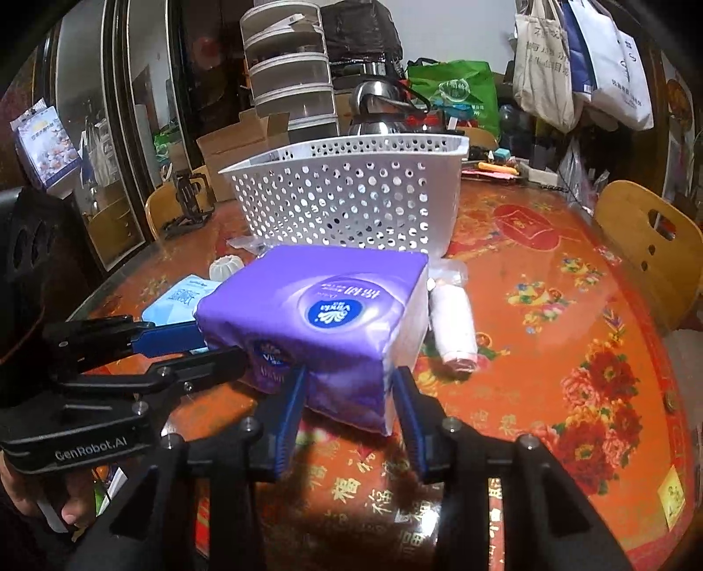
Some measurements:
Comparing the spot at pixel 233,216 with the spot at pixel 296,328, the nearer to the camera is the spot at pixel 296,328.
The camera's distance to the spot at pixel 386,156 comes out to 0.204 meters.
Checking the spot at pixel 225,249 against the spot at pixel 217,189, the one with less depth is the spot at pixel 225,249.
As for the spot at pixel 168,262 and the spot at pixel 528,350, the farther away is the spot at pixel 168,262.
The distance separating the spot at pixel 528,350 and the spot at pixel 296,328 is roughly 0.180 meters.
